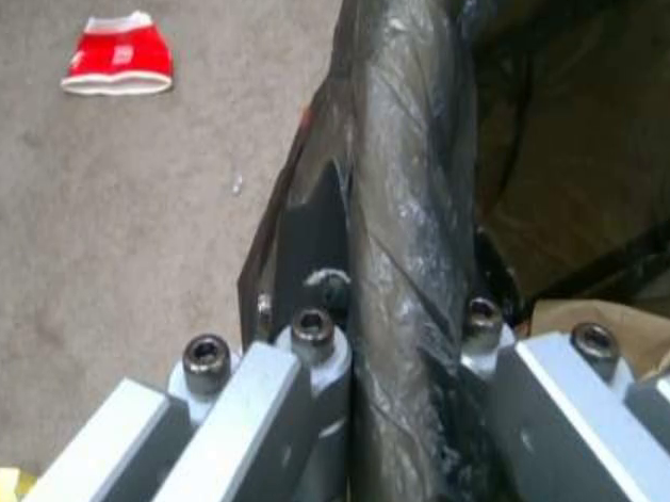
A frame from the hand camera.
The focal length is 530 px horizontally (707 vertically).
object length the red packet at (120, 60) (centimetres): 14
